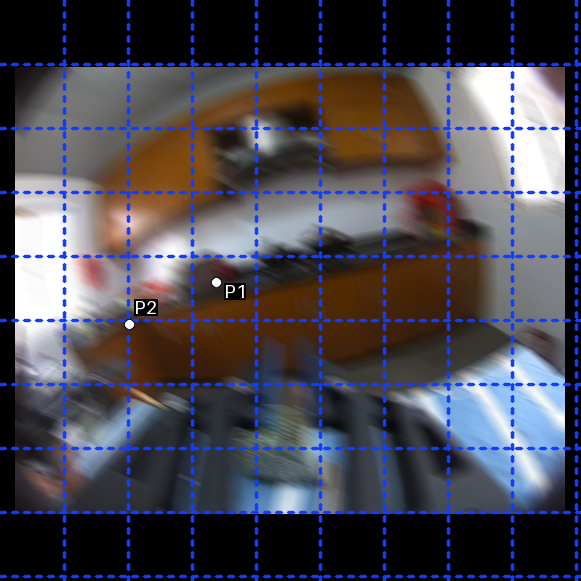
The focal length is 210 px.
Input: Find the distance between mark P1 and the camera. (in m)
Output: 1.92 m
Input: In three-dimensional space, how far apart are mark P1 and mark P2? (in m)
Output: 0.92 m
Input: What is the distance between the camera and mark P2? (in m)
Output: 1.46 m
